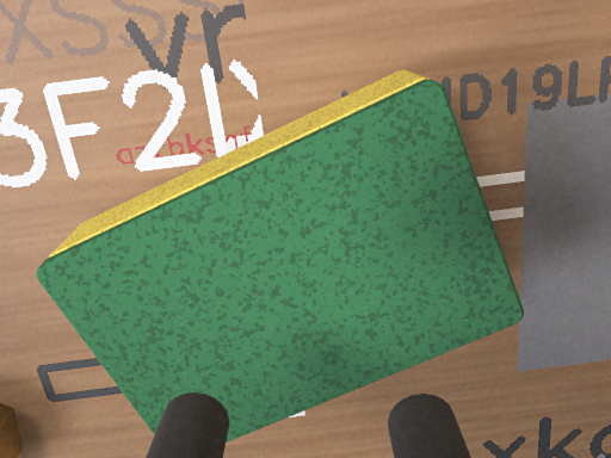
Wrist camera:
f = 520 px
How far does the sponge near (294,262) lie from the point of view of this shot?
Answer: 5.3 in
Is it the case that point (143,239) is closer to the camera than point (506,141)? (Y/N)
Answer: Y
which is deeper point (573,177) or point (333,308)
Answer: Point (573,177)
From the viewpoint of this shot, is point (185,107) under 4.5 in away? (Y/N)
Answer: N
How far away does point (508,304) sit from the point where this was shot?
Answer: 5.6 in
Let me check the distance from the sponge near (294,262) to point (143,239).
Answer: 1.5 in
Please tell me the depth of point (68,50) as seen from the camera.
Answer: 5.7 in
